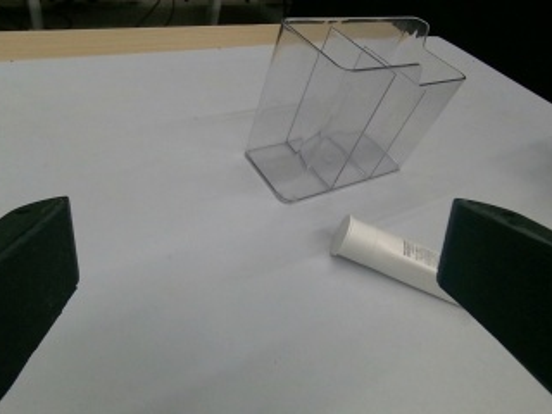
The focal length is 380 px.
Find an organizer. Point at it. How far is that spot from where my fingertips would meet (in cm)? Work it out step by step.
Where the fingertips would meet: at (266, 213), depth ≈ 11.2 cm
Organizer: at (361, 88), depth ≈ 20.8 cm
Ahead = object depth - fingertip depth = 20.8 - 11.2 = 9.6 cm
Right of the fingertips ≈ 6.2 cm
Down from the fingertips ≈ -6.8 cm
Total distance = √(ahead² + right² + down²) = √(9.6² + 6.2² + (-6.8)²) = 13.3 cm
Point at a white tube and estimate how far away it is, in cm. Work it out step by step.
Location: (383, 252)
Edges: (391, 276), (406, 240)
Size in the image = √((406 - 391)² + (276 - 240)²) = 39 px
Actual size ≈ 2.4 cm
Distance = focal length × actual size / size in the image = 380 × 2.4 / 39 = 23.4 cm
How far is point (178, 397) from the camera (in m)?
0.168
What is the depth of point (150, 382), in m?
0.170
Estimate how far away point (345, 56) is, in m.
0.266
